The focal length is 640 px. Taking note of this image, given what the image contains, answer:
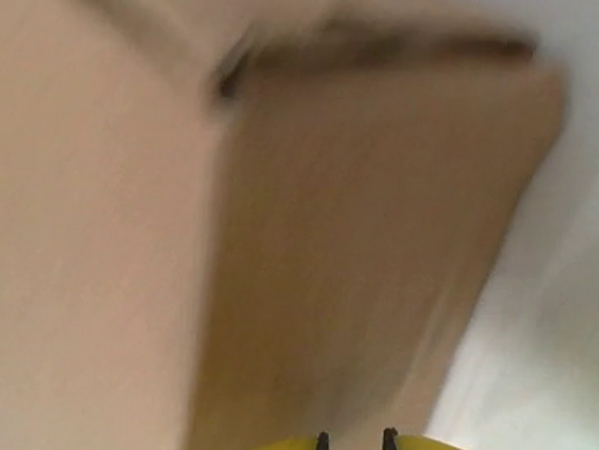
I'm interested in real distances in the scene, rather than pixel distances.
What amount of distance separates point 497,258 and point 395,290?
0.02m

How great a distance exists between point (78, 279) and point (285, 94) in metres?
0.05

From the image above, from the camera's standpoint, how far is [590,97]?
0.08 m

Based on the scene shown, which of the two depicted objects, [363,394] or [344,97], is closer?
[344,97]

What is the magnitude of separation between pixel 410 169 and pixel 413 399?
5.4cm

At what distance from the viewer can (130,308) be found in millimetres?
90

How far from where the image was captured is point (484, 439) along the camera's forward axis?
0.11 meters

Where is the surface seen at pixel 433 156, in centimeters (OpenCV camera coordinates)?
(1.7, -0.9, 8.2)

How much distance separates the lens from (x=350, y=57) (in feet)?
0.23

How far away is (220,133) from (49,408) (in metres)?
0.08

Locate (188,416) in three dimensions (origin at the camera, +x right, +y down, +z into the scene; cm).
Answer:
(-1.5, 2.6, 8.6)

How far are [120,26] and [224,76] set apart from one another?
0.02 m

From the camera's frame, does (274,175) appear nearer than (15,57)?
Yes

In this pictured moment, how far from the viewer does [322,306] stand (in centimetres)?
8.8

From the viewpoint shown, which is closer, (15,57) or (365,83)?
(365,83)

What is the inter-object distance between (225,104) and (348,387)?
0.06 m

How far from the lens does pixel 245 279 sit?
0.254 feet

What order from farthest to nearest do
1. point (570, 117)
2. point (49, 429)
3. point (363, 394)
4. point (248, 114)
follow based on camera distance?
point (49, 429), point (363, 394), point (570, 117), point (248, 114)

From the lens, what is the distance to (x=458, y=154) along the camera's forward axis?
84 mm

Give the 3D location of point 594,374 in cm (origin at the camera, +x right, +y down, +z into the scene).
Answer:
(4.4, 2.2, 9.1)

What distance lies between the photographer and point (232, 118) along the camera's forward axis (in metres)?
0.06

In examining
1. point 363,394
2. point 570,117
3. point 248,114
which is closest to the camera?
point 248,114

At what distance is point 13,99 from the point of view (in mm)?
103
